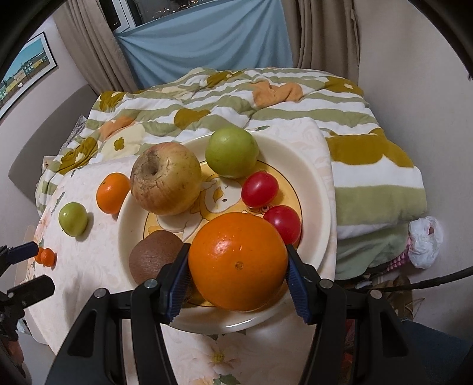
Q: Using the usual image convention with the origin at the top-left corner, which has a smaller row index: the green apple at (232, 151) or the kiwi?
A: The green apple.
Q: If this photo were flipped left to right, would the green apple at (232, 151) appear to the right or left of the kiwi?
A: Left.
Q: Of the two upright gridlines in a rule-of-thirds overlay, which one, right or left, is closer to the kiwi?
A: Left.
